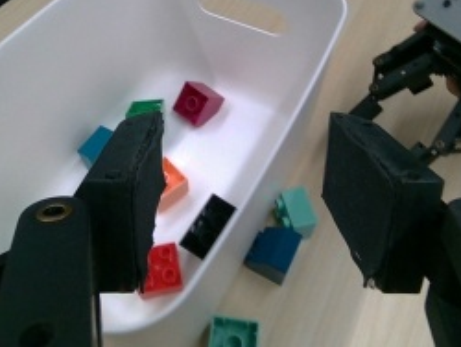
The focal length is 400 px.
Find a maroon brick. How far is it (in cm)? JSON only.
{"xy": [198, 102], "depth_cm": 37.4}
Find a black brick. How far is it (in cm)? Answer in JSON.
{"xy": [209, 224], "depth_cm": 30.1}
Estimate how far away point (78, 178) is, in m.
0.351
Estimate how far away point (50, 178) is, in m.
0.334
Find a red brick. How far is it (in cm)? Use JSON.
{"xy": [161, 268], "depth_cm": 29.2}
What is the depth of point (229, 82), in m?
0.402
